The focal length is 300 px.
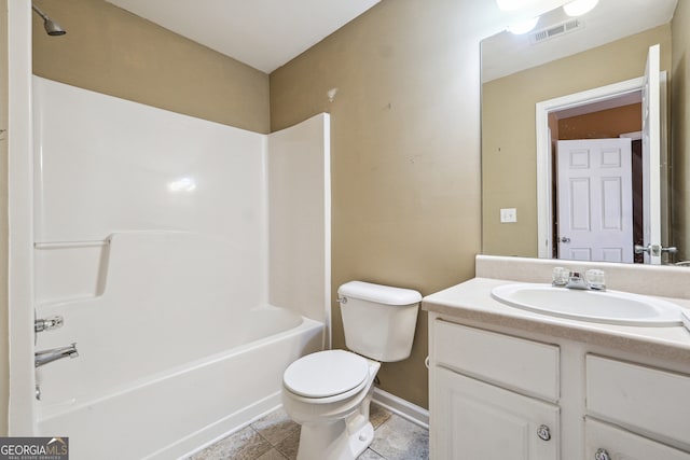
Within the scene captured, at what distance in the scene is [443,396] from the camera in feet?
3.28

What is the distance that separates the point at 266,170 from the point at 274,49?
91cm

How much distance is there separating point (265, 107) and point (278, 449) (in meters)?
2.46

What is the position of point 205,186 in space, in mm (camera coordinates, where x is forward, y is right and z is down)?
(2146, -1006, -311)

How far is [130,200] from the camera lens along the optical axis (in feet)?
6.01

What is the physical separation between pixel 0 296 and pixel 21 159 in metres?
0.36

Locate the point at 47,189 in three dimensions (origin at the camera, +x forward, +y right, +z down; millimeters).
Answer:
(1559, -1554, -214)

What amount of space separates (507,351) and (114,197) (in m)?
2.12

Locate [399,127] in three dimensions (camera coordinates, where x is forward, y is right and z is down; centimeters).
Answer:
(169, 31, -58)

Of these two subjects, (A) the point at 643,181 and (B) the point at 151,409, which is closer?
(A) the point at 643,181

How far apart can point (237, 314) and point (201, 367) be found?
2.75ft

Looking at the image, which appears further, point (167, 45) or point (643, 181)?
point (167, 45)

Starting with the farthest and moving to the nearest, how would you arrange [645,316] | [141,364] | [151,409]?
[141,364]
[151,409]
[645,316]

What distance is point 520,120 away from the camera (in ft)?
4.39

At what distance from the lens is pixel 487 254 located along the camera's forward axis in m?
1.39

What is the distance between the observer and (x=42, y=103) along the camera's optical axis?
154cm

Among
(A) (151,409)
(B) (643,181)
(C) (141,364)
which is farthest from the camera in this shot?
(C) (141,364)

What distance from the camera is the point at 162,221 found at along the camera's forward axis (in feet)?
6.42

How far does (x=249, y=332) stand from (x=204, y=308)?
1.32 ft

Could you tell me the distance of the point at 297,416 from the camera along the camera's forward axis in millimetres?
1208

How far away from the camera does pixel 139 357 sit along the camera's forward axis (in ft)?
5.92

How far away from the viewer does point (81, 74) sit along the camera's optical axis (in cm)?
171

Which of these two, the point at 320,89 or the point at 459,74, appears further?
the point at 320,89
